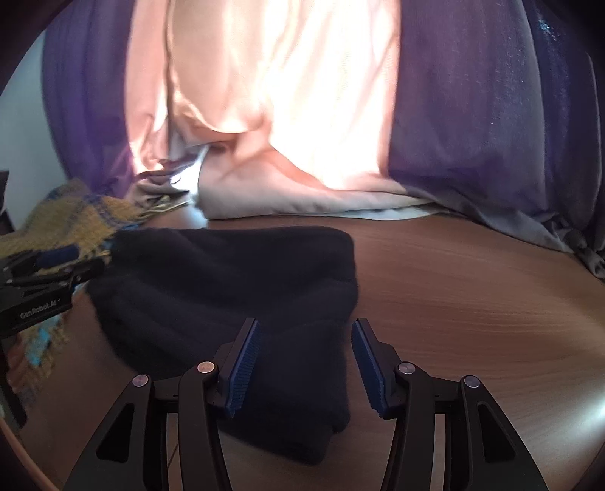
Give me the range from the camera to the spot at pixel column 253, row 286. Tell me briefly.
In camera coordinates, the spot at pixel column 253, row 286 has a depth of 18.7 centimeters.
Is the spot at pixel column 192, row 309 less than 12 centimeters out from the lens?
nope
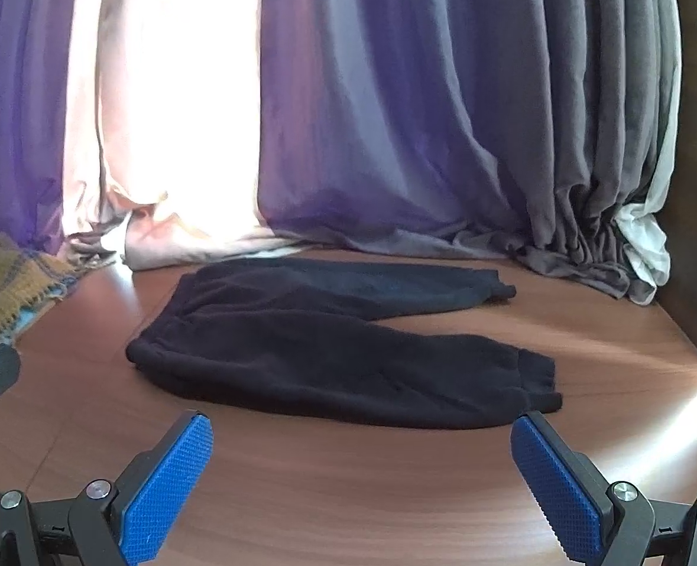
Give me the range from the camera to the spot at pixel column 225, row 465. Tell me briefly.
In camera coordinates, the spot at pixel column 225, row 465 has a depth of 30.5 centimeters.
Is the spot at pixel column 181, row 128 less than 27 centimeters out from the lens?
nope
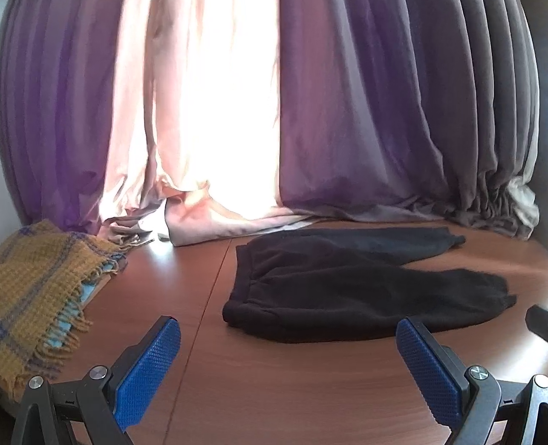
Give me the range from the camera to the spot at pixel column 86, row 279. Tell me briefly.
In camera coordinates, the spot at pixel column 86, row 279 has a depth of 47.2 centimeters.
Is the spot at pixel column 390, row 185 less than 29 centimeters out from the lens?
nope
